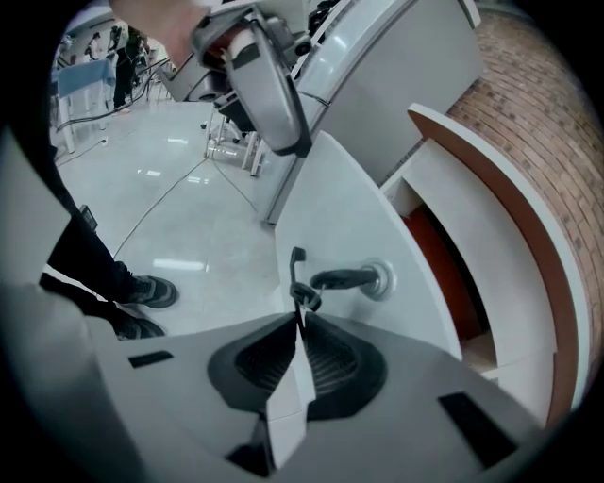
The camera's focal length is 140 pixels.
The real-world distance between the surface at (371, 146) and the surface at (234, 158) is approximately 1232 millimeters.
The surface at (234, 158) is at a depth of 1176 millimeters.
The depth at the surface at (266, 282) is 683 millimeters.
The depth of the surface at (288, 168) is 578 millimeters.
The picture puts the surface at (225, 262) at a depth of 641 millimeters.
